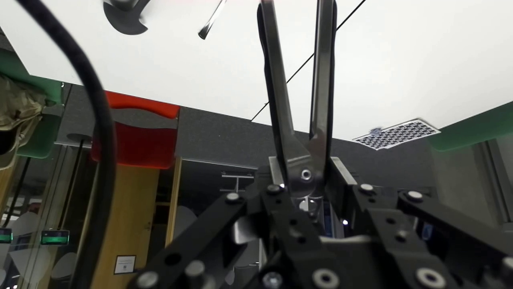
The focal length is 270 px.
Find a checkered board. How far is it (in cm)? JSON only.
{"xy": [396, 134], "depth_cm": 121.0}
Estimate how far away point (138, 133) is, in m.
1.778
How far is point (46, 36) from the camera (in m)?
0.699
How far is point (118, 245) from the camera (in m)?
3.695
